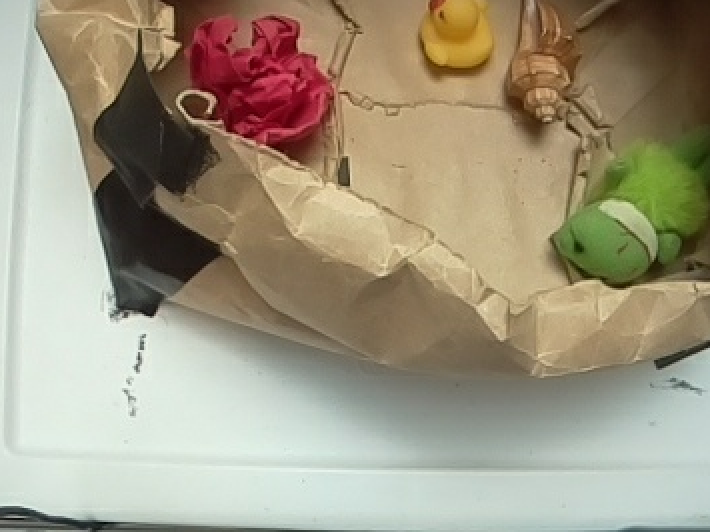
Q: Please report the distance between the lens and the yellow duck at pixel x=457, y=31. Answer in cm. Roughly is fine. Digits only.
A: 31
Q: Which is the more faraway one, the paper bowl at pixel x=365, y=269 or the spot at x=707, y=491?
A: spot at x=707, y=491
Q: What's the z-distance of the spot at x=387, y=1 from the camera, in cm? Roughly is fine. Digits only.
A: 32
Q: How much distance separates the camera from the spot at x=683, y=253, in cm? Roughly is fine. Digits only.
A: 28
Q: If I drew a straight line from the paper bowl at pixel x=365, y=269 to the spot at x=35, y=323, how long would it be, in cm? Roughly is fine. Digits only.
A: 18
